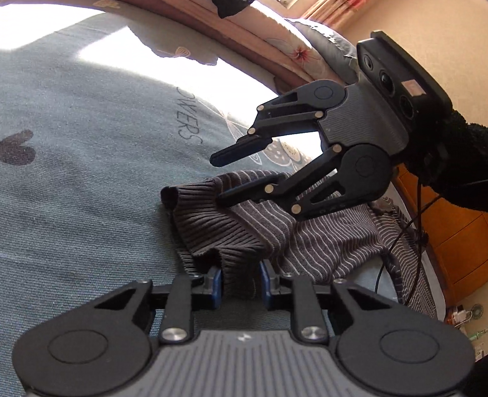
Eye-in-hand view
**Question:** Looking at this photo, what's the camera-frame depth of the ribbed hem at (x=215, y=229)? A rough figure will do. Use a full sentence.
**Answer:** The ribbed hem at (x=215, y=229) has a depth from the camera of 17cm.

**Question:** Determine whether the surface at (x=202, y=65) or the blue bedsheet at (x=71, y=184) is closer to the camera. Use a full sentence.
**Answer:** Comparing the surface at (x=202, y=65) and the blue bedsheet at (x=71, y=184), the smaller distance from the camera belongs to the blue bedsheet at (x=71, y=184).

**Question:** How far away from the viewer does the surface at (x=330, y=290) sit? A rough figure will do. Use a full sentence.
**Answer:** The z-distance from the camera to the surface at (x=330, y=290) is 9cm.

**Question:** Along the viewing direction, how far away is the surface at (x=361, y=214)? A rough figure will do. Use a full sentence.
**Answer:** As far as I can tell, the surface at (x=361, y=214) is 47cm from the camera.

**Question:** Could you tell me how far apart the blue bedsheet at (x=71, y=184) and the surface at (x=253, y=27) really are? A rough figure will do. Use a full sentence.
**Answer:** The estimated distance from the surface at (x=253, y=27) to the blue bedsheet at (x=71, y=184) is 72cm.

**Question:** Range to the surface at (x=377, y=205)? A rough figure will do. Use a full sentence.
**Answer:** In this image, the depth of the surface at (x=377, y=205) is roughly 60cm.

